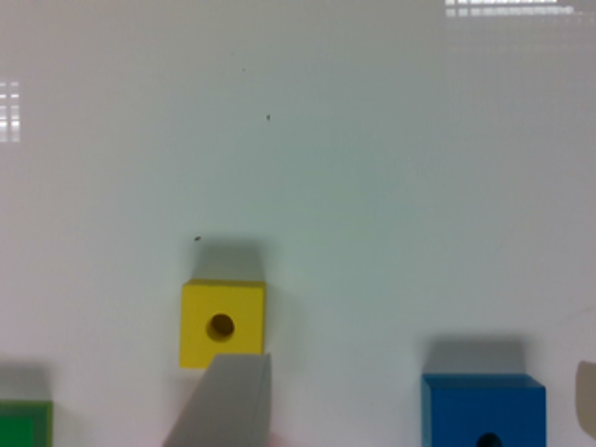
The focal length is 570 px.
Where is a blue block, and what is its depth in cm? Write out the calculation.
Pixel: (470, 410)
Edge pixels: (423, 410), (544, 410)
Size in the image = 544 − 423 = 121 px
Physical size ≈ 6.8 cm
Distance from the camera = focal length × physical size ÷ size in the image = 570 × 6.8 ÷ 121 = 32.0 cm
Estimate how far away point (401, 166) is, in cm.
36.7
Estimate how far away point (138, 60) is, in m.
0.367
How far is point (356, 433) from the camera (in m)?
0.366
